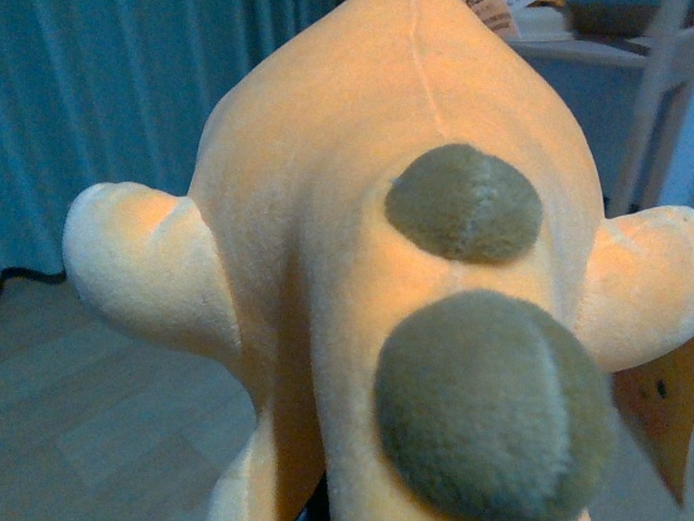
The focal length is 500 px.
point (155,227) z-depth:
0.117 m.
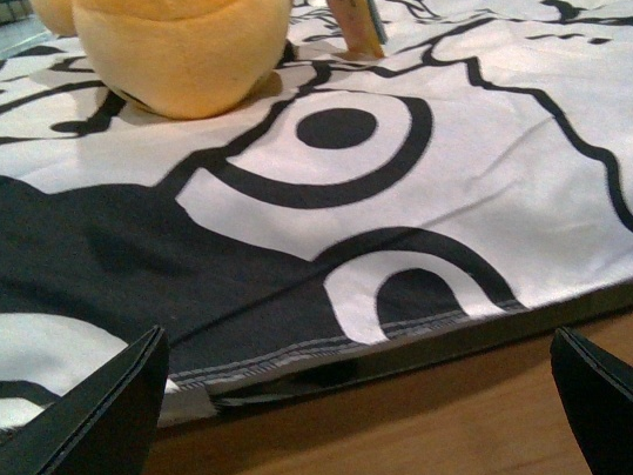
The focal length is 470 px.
point (61,179) z-depth:
0.175 m.
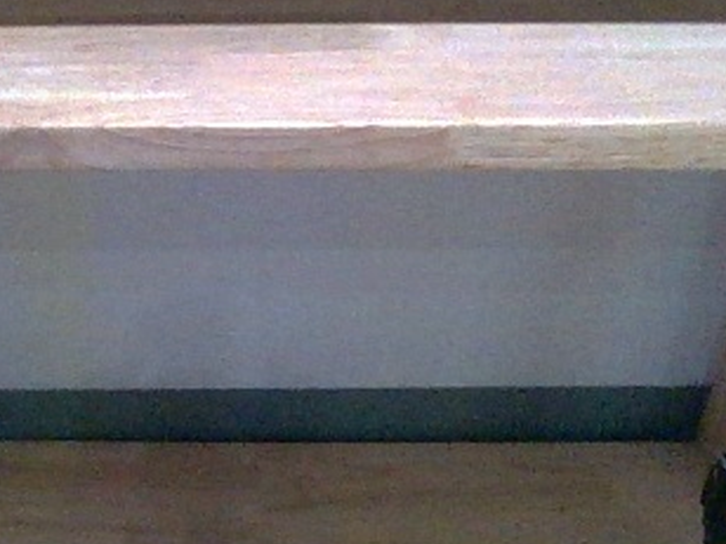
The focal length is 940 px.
point (720,293) z-depth:
0.732 m.
